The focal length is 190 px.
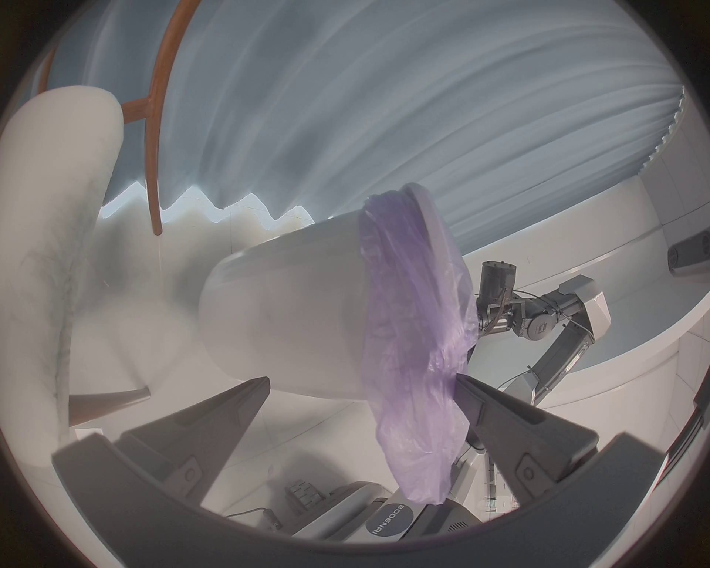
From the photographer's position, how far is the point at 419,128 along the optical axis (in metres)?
0.45

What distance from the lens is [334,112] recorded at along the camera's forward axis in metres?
0.36

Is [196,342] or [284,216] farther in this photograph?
[284,216]

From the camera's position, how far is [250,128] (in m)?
0.29

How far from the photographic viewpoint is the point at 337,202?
69.5 cm

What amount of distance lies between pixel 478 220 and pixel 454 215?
32.6 centimetres

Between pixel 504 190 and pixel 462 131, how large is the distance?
0.65 meters

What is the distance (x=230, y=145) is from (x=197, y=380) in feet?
1.86

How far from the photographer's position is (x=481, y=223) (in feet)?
4.12

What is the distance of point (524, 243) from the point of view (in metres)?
1.65

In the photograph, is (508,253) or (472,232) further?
(508,253)

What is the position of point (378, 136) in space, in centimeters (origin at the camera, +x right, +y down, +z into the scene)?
(7.1, -45.2, 49.5)

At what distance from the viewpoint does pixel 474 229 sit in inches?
53.71

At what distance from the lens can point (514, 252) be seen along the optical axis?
1724 mm

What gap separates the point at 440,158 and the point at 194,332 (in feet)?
3.11

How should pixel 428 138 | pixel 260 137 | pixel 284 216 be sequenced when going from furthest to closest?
1. pixel 284 216
2. pixel 428 138
3. pixel 260 137

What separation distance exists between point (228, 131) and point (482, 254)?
2.40 metres

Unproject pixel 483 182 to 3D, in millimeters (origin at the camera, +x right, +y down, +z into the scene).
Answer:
(627, -499, 765)

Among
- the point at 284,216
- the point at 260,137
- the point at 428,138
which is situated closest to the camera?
the point at 260,137

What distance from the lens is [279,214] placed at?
624 mm

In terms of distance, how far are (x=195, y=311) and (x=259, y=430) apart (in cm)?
36.2

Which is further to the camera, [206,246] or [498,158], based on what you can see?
[498,158]

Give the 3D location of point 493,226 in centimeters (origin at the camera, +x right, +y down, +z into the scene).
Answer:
(116.6, -49.0, 136.5)
